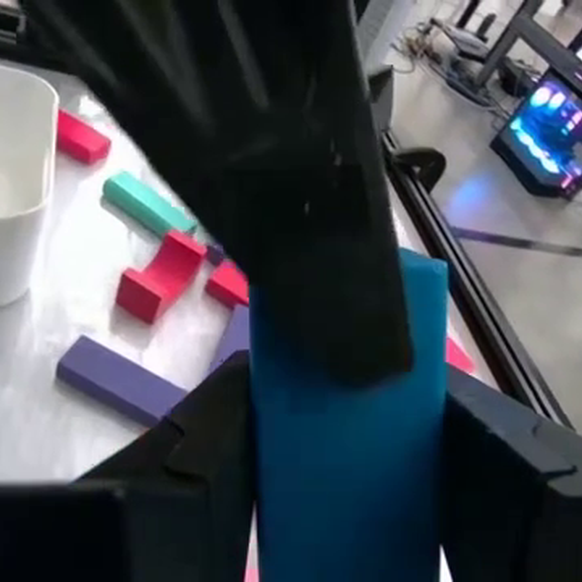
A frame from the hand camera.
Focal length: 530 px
If the blue block at pixel 348,438 is going to bump into the green block at pixel 130,194 by moving sideways, it has to move which way in the picture, left or right? Answer: left
With scissors working down from the picture's top, which of the blue block at pixel 348,438 or the green block at pixel 130,194 do they reach first? Answer: the green block
Suppose someone exchanges the positions of the green block at pixel 130,194 and the blue block at pixel 348,438; where would the blue block at pixel 348,438 sit relative to the green block at pixel 130,194 in the photo, left or right? Answer: left
